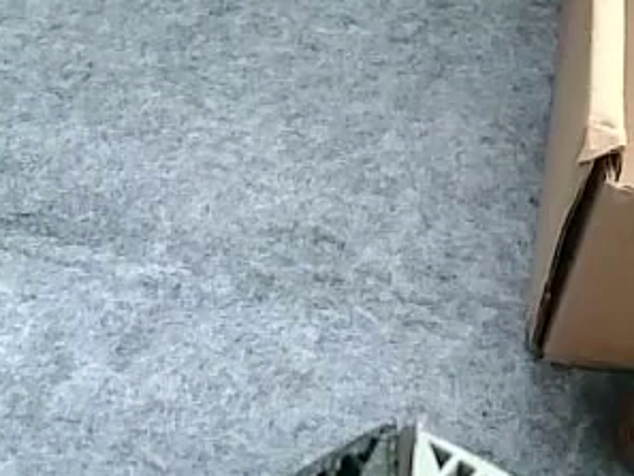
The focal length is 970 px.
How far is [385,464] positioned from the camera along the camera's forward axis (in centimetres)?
11.8

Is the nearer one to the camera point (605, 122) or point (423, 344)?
point (605, 122)

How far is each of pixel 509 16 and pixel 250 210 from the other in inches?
3.30

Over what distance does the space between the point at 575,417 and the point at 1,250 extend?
0.114m

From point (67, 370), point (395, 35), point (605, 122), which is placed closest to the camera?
point (605, 122)

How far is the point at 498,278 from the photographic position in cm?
19.2

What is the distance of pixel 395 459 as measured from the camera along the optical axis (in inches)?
4.69

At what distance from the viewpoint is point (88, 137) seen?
0.693 ft

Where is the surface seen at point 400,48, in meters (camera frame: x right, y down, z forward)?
(0.020, -0.044, 0.228)

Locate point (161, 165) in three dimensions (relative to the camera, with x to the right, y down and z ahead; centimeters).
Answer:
(-3.2, -1.5, 20.7)

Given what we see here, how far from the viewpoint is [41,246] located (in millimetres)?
196

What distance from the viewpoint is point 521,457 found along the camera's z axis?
0.171 m

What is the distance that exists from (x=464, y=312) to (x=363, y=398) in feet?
0.089

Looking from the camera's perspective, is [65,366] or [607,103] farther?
[65,366]

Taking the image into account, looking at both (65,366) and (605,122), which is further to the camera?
(65,366)

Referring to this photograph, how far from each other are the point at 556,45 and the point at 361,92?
0.162 ft

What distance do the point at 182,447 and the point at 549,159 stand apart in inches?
3.64

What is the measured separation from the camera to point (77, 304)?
0.617 ft

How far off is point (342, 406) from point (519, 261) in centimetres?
4.9

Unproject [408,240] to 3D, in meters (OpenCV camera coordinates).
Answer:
(0.019, 0.000, 0.197)

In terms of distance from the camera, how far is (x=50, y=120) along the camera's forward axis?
8.43 inches

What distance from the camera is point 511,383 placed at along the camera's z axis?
17.9cm

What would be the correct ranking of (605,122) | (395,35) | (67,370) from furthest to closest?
(395,35), (67,370), (605,122)
